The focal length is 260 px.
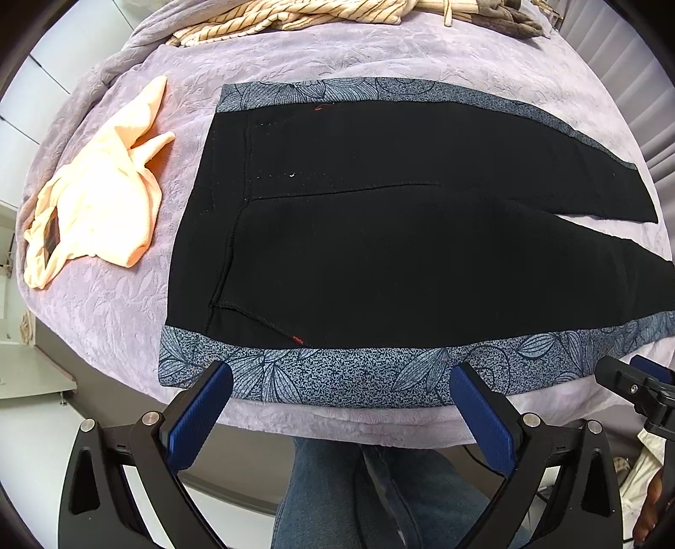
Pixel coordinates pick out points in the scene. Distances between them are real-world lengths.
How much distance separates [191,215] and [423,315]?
0.25 m

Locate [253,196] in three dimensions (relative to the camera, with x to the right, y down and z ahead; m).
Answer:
(-0.086, -0.090, 0.237)

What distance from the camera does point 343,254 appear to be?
217 millimetres

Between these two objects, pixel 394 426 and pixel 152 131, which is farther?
pixel 152 131

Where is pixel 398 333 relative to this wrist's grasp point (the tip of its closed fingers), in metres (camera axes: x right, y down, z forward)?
(0.046, 0.002, 0.070)

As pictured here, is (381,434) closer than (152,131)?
Yes

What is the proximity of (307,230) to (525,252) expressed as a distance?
207mm

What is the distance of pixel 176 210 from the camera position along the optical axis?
24.9 centimetres

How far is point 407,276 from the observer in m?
0.21

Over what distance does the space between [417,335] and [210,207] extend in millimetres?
235

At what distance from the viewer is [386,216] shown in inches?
8.61

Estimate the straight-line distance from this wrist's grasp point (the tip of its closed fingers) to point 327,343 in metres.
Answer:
0.08

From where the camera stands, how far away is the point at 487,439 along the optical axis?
0.226 ft

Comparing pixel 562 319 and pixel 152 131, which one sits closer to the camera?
pixel 562 319

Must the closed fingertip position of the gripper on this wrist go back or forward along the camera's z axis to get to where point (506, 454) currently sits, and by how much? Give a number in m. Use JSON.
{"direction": "back", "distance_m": 0.075}

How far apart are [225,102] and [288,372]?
0.34m

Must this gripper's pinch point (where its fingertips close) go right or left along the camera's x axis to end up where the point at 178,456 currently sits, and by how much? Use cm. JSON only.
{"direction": "left", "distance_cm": 5.0}

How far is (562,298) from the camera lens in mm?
190

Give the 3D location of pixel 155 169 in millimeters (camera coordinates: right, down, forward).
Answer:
(-250, -158, 262)

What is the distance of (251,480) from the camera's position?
821 millimetres

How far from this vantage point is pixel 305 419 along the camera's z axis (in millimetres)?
198

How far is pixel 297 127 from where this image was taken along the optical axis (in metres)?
0.25

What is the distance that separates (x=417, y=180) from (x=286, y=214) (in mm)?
126

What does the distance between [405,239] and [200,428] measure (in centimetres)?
19.7

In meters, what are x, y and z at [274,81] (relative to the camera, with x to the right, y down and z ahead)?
(-0.091, -0.283, 0.269)
